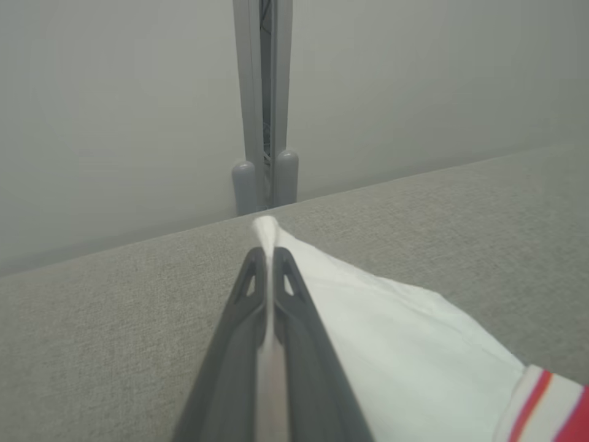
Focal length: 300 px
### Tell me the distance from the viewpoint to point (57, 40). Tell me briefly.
About 0.272 m from the camera.

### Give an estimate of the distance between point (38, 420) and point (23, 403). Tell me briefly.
Looks like 0.012 m.

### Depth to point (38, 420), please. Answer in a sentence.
I'd say 0.109 m.

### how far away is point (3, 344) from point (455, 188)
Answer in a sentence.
That's roughly 0.319 m.

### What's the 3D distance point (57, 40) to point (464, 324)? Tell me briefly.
About 0.409 m.

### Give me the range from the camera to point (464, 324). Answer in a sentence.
The depth is 0.156 m.

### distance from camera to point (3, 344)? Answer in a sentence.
Its depth is about 0.132 m.

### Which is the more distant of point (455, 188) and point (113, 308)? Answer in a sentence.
Point (455, 188) sits farther back.

